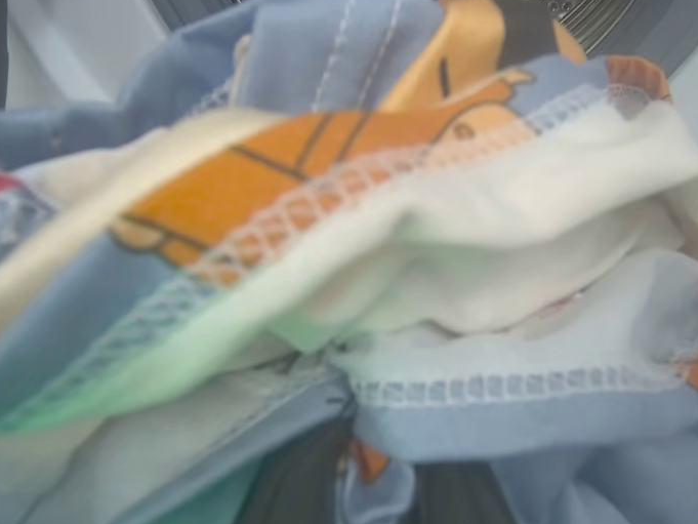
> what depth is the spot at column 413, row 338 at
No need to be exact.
Approximately 7 centimeters
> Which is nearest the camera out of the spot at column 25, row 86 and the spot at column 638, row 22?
The spot at column 638, row 22
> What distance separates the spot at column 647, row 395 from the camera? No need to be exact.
Approximately 7 centimeters
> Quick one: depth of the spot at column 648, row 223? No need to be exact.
Approximately 8 centimeters
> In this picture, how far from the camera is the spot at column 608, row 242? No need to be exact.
Approximately 8 centimeters
